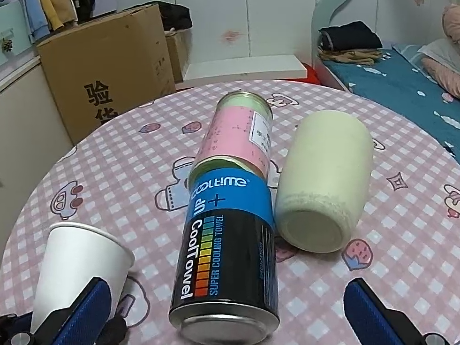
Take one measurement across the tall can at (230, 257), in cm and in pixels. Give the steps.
Actual size: about 5.8 cm
Edge pixels: (178, 260), (275, 255)
Size in pixels = sqrt((275 - 178)^2 + (260 - 255)^2) = 97 px
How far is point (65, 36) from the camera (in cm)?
80.3
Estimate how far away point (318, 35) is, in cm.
141.9
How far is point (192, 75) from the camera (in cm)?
140.6
